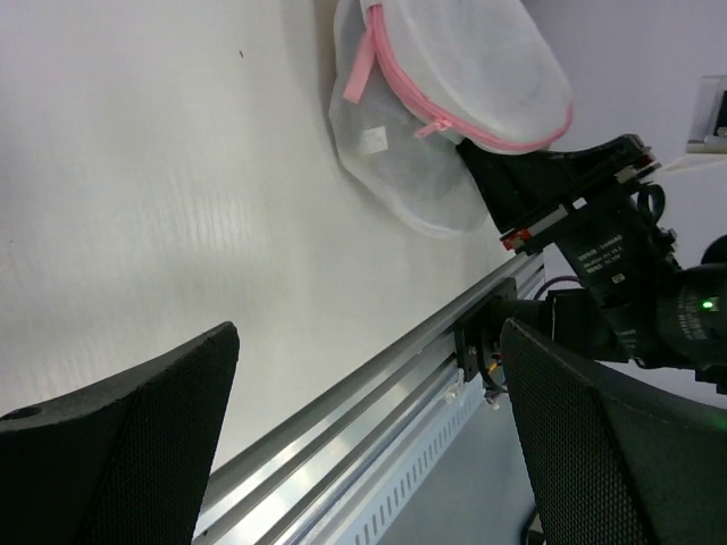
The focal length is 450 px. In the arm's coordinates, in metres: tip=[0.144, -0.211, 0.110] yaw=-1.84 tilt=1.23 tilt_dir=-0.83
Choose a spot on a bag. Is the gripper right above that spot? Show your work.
Bag: pixel (454, 102)
Going straight down, the gripper lands at: (180, 320)
Error right in the picture ~ 0.116 m
Error up in the picture ~ 0.124 m
Picture right, in the arm's axes = (cos(yaw), sin(yaw)) = (cos(-1.84), sin(-1.84)) = (-0.266, -0.964)
Picture up, in the arm's axes = (-sin(yaw), cos(yaw)) = (0.964, -0.266)
Move = error right * picture right + error up * picture up = 0.116 * (-0.266, -0.964) + 0.124 * (0.964, -0.266) = (0.089, -0.145) m
New position = tip + move = (0.144, -0.211) + (0.089, -0.145) = (0.233, -0.356) m
Distance to move = sqrt(0.089**2 + (-0.145)**2) = 0.170 m
Lined up (within 0.02 m)? 0.170 >= 0.02, so no
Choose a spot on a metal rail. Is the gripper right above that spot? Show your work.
Metal rail: pixel (375, 387)
Going straight down, the gripper lands at: (180, 320)
Error right in the picture ~ 0.169 m
Error up in the picture ~ -0.060 m
Picture right, in the arm's axes = (cos(yaw), sin(yaw)) = (cos(-1.84), sin(-1.84)) = (-0.266, -0.964)
Picture up, in the arm's axes = (-sin(yaw), cos(yaw)) = (0.964, -0.266)
Move = error right * picture right + error up * picture up = 0.169 * (-0.266, -0.964) + (-0.060) * (0.964, -0.266) = (-0.103, -0.147) m
New position = tip + move = (0.144, -0.211) + (-0.103, -0.147) = (0.041, -0.358) m
Distance to move = sqrt((-0.103)**2 + (-0.147)**2) = 0.179 m
Lined up (within 0.02 m)? 0.179 >= 0.02, so no
